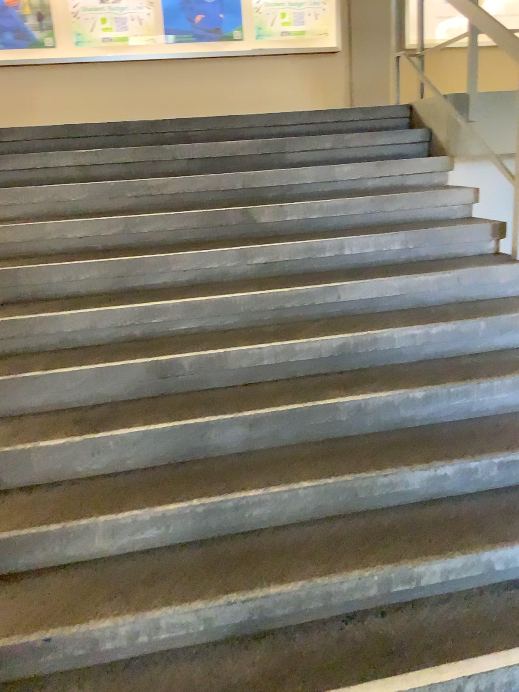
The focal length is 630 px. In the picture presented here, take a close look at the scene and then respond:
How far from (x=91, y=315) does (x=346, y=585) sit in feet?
5.04

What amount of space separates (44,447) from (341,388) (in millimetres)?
1123

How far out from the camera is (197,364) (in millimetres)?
2534

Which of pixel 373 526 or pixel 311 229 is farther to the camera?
pixel 311 229

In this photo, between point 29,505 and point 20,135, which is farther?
point 20,135

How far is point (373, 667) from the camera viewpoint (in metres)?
1.76

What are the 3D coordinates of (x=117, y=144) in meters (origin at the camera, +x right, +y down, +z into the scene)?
(-0.84, -1.20, 3.71)

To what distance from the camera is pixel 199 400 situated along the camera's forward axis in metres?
2.43

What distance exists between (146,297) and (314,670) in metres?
1.68

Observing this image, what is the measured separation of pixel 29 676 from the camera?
5.99 feet

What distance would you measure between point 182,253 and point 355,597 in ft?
5.87

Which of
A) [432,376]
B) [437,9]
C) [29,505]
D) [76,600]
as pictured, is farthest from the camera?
[437,9]

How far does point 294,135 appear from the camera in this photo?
3827 millimetres

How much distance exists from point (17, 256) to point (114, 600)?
5.95 ft

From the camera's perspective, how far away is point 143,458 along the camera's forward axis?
2.25 metres

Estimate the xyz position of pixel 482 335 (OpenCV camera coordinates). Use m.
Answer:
(0.97, -0.05, 2.72)

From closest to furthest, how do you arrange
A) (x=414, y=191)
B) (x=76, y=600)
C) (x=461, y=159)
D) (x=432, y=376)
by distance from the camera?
(x=76, y=600), (x=432, y=376), (x=414, y=191), (x=461, y=159)

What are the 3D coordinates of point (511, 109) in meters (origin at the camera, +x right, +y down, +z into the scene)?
(1.51, -1.42, 3.73)

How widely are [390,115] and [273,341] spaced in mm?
2212

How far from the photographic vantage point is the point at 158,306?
9.08 ft

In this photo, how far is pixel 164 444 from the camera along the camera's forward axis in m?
2.25

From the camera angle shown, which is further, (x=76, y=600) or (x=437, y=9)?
(x=437, y=9)

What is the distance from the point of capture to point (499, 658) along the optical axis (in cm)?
176
